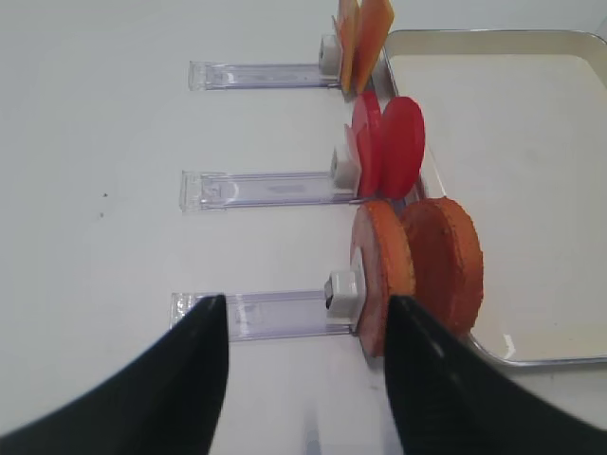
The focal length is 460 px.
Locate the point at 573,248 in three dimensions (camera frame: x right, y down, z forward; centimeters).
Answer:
(21.7, 3.4, 37.9)

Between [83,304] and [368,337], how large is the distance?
19.8 cm

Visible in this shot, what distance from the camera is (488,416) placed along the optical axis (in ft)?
0.220

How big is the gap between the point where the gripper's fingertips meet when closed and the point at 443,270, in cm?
16.8

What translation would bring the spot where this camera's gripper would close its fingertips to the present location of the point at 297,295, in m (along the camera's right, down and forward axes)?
(-0.006, 0.037, 0.219)

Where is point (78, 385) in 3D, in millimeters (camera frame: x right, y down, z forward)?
(-143, 113, 296)

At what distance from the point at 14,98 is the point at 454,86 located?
17.04 inches

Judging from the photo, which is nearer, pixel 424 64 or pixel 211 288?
pixel 211 288

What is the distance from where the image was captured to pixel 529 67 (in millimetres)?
509

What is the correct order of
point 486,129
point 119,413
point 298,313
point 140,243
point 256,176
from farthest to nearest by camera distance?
1. point 486,129
2. point 256,176
3. point 140,243
4. point 298,313
5. point 119,413

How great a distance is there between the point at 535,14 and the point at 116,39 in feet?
1.606

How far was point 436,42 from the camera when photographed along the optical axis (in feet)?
1.672

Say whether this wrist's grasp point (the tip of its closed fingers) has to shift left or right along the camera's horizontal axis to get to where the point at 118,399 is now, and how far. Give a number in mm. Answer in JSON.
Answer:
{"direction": "left", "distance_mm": 30}

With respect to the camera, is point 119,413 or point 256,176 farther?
point 256,176

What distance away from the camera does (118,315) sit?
324 mm

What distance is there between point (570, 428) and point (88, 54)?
0.529m

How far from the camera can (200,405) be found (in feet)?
0.309

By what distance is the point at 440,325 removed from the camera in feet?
0.320

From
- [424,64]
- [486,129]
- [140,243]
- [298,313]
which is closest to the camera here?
[298,313]

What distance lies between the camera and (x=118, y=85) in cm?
46.1

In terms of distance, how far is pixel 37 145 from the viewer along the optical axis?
0.410 metres

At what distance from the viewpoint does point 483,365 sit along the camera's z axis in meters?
0.084

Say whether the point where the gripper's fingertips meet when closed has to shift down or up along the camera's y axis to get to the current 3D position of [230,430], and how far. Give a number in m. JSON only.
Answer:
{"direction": "down", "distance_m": 0.109}

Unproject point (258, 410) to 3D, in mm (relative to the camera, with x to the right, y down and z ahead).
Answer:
(-29, 128, 294)

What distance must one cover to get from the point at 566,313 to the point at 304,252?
19.8cm

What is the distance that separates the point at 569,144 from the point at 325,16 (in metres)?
0.297

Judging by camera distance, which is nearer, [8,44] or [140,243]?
[140,243]
